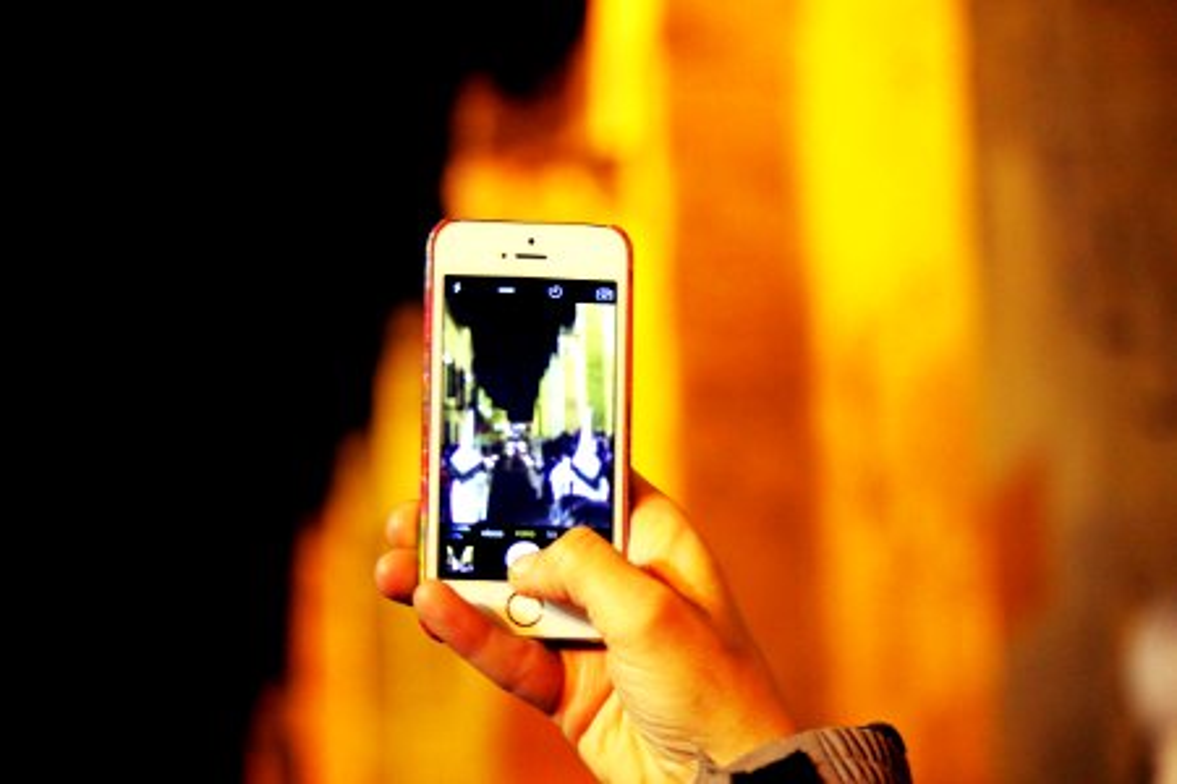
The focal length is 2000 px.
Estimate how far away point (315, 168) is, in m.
0.78
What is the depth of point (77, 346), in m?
0.73
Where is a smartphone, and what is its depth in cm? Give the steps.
Pixel: (521, 403)
Edge pixels: (511, 628), (532, 226)
Apparent span = √((532 - 511)² + (628 - 226)²) = 403 px
Real span ≈ 12.0 cm
Distance = focal length × real span / apparent span = 2000 × 12.0 / 403 = 59.6 cm
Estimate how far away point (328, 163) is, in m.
0.78
